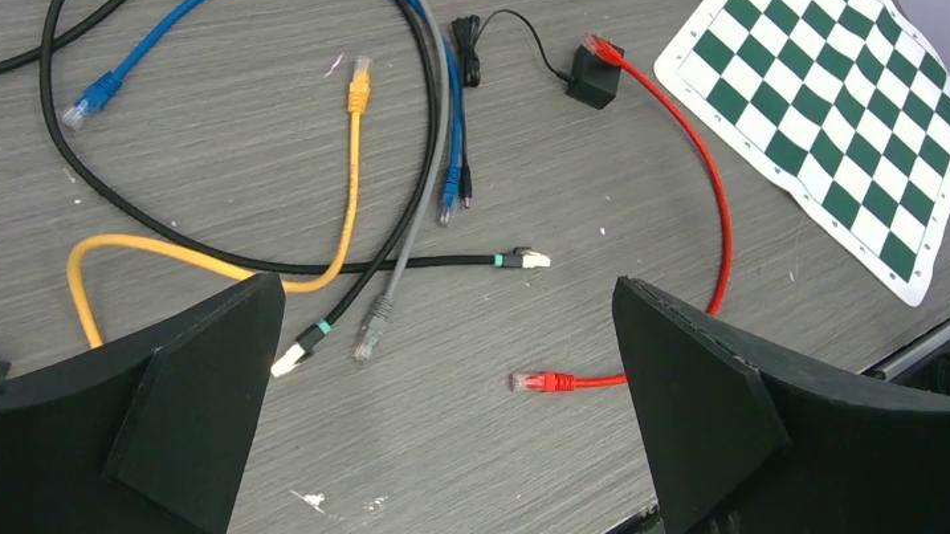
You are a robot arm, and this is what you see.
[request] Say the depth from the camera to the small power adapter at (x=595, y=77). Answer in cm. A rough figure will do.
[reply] 46 cm
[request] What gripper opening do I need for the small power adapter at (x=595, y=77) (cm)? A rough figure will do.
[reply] 4 cm
